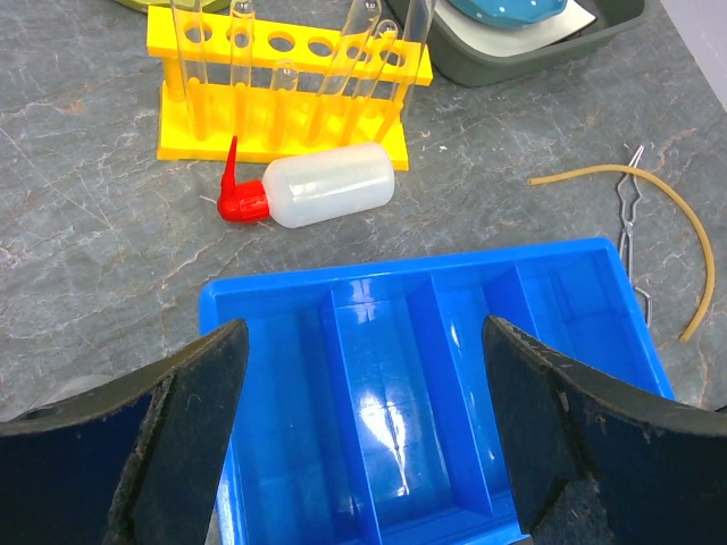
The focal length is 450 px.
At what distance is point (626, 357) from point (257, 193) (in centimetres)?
34.1

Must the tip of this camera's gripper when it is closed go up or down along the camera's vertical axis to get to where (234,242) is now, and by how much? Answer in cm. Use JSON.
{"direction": "up", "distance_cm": 4.6}

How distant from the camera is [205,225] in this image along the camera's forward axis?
1.254ft

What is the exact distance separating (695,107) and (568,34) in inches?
9.89

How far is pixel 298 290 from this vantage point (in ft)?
1.017

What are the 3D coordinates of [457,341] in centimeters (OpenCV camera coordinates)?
(7.9, 6.1, 40.6)

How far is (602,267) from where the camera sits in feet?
1.290

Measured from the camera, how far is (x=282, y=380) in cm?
35.4

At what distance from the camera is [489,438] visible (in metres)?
0.384

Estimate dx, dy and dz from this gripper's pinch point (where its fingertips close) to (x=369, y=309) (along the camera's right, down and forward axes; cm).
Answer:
(0.1, 1.3, 24.3)

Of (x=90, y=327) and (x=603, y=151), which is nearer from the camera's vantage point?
(x=90, y=327)

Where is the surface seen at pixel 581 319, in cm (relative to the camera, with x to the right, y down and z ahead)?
(20.1, 4.4, 42.2)

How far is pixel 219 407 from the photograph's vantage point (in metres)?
0.120

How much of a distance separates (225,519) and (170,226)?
23.6 cm

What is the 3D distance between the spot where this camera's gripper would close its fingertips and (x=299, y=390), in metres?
0.225

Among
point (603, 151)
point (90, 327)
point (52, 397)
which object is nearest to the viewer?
point (52, 397)

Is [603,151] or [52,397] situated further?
[603,151]

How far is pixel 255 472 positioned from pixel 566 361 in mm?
288

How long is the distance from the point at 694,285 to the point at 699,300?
18 millimetres

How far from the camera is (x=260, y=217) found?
36.5 centimetres

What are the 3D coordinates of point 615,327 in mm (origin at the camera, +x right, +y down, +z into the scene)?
(215, 47, 387)

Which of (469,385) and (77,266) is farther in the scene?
(469,385)

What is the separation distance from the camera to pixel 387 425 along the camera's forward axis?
0.365 m

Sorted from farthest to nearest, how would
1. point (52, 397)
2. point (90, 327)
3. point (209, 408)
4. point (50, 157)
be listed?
point (50, 157) → point (90, 327) → point (52, 397) → point (209, 408)

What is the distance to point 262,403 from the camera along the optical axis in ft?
1.129

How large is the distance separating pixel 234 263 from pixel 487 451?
0.270 m

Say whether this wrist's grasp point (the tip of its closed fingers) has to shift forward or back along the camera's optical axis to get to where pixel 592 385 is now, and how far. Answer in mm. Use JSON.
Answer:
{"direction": "back", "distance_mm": 61}
